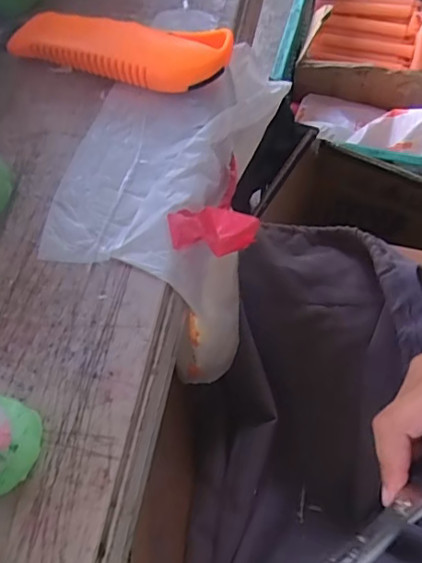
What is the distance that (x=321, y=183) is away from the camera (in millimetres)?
857

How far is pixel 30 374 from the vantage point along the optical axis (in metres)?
0.24

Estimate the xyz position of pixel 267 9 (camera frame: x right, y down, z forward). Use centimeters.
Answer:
(14.8, -71.0, 135.3)

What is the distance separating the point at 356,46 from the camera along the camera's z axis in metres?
1.09

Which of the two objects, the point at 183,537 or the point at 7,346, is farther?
the point at 183,537

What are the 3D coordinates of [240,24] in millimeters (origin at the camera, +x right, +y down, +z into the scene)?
(19, -165, 333)

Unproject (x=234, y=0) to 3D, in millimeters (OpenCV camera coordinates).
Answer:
(15, -180, 331)

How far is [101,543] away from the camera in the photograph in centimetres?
21.3

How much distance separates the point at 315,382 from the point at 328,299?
0.269 feet

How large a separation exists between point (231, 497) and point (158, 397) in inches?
8.01

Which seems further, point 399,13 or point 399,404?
point 399,13

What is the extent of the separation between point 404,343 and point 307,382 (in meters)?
0.10

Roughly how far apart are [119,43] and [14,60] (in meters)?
0.07

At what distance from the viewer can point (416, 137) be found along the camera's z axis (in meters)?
0.84

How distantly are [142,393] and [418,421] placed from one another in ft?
0.47

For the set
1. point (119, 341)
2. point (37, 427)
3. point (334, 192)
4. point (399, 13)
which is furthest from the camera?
point (399, 13)

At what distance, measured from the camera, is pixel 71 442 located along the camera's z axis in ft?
0.74

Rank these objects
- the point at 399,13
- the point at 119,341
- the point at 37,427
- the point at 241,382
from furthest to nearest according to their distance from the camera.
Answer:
the point at 399,13 → the point at 241,382 → the point at 119,341 → the point at 37,427

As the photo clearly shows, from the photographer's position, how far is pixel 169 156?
28.2 cm

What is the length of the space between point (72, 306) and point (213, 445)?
0.25 meters

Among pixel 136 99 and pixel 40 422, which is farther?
pixel 136 99

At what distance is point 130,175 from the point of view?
0.912ft

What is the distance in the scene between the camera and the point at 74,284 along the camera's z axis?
0.26 metres
